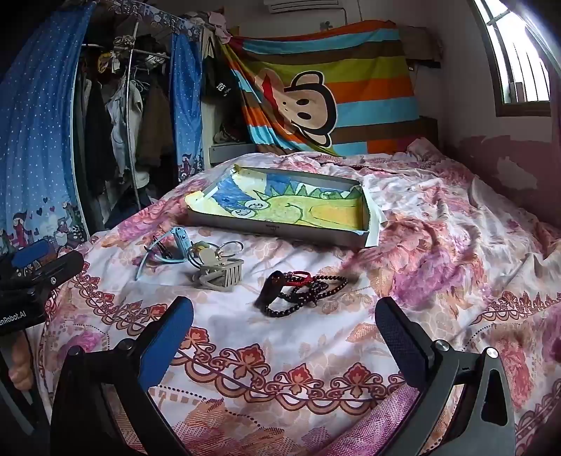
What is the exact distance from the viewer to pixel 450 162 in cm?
102.9

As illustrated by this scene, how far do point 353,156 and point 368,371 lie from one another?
148.1 centimetres

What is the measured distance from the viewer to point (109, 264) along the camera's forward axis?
0.878ft

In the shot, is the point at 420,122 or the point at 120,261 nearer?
the point at 120,261

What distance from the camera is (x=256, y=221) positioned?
14.20 inches

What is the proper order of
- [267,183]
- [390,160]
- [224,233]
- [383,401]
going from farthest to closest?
[390,160] > [267,183] > [224,233] > [383,401]

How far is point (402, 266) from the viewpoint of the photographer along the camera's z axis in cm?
26.9

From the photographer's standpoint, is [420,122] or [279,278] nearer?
[279,278]

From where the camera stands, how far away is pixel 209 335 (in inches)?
6.26

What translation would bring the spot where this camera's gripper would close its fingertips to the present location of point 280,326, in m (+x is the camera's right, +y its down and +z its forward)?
(-0.003, 0.043, 0.050)

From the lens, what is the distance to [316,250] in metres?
0.354

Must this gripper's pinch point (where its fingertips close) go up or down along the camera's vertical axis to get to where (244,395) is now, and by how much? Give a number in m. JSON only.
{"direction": "down", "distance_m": 0.077}

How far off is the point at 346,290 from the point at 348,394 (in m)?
0.123

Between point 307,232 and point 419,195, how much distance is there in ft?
1.666

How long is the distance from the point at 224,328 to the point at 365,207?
1.185 feet

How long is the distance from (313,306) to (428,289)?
16.4 cm

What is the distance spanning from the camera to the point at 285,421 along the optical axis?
0.345ft

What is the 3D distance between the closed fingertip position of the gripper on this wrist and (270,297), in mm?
123

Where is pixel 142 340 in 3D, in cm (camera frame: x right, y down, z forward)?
(-5.5, 4.1, 6.5)

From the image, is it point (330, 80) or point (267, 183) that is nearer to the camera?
point (267, 183)

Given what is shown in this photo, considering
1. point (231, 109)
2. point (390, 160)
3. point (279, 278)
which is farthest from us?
point (231, 109)

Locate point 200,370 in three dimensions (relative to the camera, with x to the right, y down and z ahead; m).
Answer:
(-0.060, 0.098, 0.128)

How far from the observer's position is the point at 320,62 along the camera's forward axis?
50.67 inches

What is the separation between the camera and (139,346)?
60 millimetres

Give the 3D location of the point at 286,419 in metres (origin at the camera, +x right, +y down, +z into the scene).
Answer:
(0.003, 0.124, 0.107)

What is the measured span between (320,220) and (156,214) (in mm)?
399

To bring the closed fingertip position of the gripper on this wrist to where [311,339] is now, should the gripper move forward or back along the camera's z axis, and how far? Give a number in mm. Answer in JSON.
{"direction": "forward", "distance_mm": 39}
